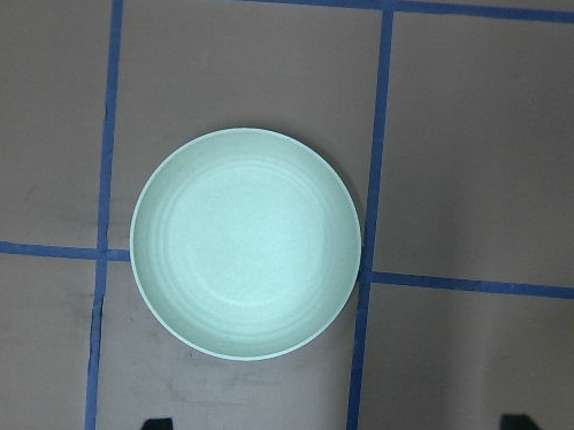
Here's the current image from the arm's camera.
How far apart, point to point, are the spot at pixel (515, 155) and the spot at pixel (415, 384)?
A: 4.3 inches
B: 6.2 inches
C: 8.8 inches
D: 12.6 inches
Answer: C
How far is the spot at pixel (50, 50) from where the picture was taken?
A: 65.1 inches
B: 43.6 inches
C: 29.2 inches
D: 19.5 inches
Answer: D
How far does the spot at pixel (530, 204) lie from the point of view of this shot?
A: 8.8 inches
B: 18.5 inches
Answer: B
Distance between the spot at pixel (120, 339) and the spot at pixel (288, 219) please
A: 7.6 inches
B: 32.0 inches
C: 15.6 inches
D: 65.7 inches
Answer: A
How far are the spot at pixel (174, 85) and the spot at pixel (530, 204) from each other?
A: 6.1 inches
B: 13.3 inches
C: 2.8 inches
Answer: B
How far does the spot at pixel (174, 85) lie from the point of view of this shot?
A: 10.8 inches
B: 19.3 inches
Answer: B
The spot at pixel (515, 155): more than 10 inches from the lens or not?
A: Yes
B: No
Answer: A
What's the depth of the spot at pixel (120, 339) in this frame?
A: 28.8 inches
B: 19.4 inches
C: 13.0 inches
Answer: B
